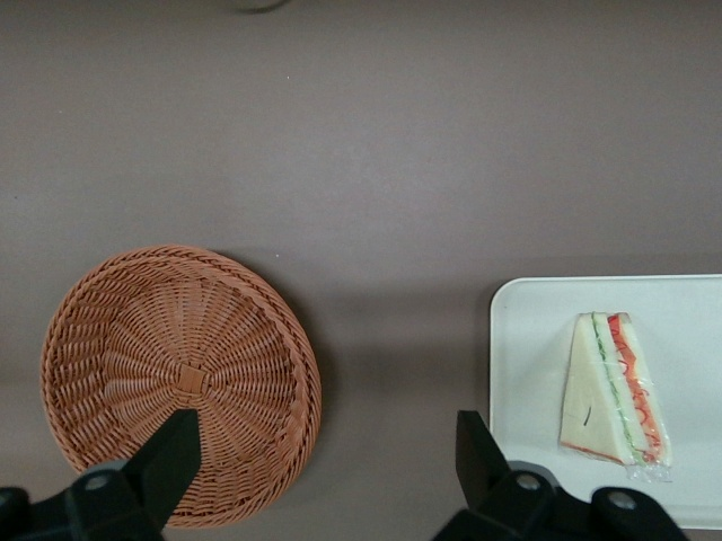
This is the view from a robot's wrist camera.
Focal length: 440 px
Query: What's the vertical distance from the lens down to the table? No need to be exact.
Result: 455 mm.
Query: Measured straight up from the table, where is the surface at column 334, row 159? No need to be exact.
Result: 0 mm.
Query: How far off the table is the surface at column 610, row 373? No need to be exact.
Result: 53 mm.
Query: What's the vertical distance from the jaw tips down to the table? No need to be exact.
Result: 299 mm.
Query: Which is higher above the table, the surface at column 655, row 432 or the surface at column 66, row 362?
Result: The surface at column 655, row 432.
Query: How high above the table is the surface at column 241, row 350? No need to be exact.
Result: 16 mm.
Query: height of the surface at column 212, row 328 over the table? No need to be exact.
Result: 15 mm.
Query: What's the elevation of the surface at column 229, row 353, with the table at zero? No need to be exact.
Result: 18 mm.
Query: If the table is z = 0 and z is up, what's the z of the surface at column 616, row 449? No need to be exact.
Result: 97 mm.
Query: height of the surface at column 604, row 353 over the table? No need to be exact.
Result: 39 mm.
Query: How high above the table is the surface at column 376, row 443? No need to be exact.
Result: 0 mm.
